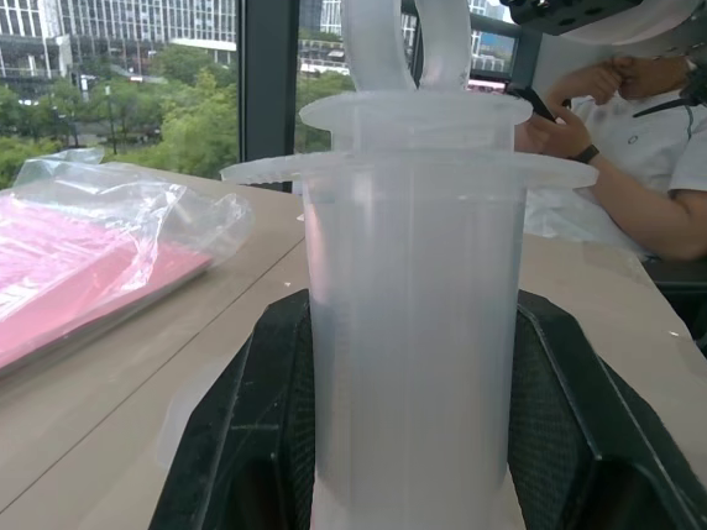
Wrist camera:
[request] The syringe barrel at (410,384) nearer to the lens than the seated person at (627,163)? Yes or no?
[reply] Yes.
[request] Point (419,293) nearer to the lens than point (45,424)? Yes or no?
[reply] Yes.
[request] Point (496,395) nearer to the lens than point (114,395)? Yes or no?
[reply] Yes.
